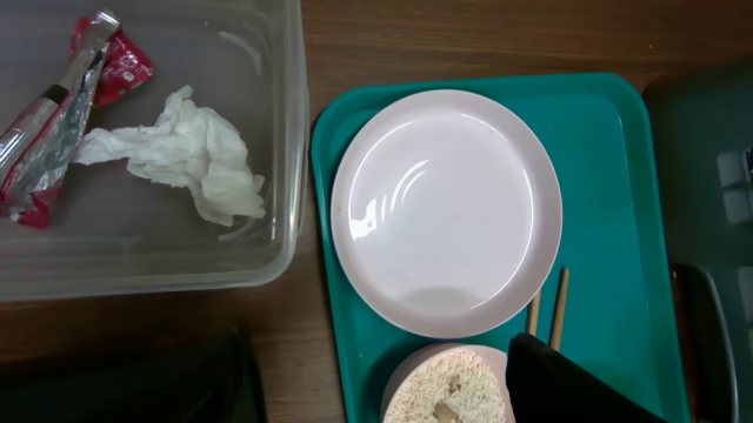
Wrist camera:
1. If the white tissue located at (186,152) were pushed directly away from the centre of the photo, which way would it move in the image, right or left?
left
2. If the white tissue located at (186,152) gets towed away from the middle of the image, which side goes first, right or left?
left
